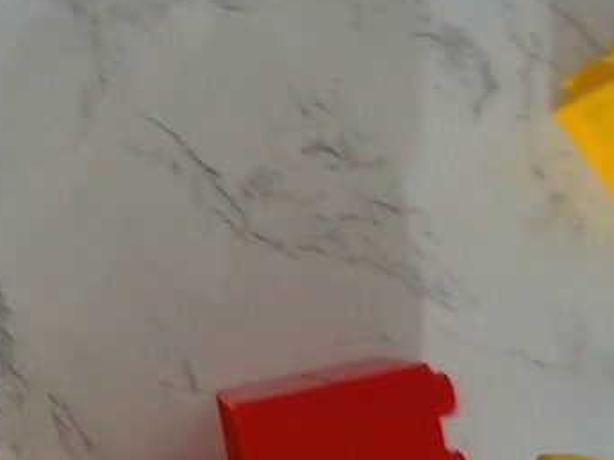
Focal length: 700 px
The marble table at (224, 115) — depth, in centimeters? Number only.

16.3

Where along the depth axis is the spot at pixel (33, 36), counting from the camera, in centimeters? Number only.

15.5

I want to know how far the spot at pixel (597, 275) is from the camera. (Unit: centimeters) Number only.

17.9

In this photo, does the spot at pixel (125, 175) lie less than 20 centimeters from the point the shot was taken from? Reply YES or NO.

YES.

